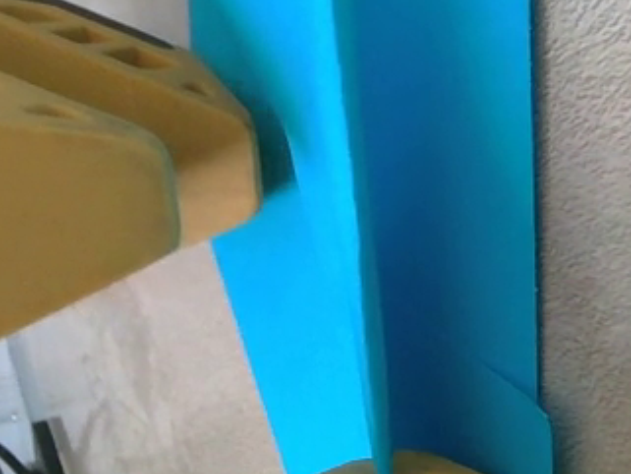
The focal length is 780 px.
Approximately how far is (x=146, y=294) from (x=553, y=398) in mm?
169

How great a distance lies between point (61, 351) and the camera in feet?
1.366

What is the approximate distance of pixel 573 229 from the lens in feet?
0.233

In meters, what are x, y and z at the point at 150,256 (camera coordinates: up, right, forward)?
(-0.002, -0.020, 0.098)

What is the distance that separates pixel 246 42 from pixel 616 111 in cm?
6.6

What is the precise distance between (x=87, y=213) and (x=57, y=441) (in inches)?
17.95

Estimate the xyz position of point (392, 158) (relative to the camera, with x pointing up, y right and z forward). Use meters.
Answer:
(0.009, 0.009, 0.091)

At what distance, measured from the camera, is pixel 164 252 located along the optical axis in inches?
3.91

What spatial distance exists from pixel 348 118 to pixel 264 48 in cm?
3.5

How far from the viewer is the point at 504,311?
79 mm

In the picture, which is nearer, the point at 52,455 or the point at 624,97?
the point at 624,97

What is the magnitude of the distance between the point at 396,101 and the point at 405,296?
24mm

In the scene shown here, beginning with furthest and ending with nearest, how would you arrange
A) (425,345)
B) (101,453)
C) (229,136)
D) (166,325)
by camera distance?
(101,453) → (166,325) → (229,136) → (425,345)

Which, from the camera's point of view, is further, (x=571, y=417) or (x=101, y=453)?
(x=101, y=453)

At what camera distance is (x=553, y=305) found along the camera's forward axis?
2.96 inches

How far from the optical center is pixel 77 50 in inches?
4.91

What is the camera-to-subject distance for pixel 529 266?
0.247ft

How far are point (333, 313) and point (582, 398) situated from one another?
1.98 inches

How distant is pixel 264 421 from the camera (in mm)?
157

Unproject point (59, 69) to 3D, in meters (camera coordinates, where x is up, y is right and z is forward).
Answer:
(0.026, -0.040, 0.125)

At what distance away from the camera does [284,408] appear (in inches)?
5.62

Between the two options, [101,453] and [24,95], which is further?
[101,453]

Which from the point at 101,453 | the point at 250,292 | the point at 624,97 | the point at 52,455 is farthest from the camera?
the point at 52,455
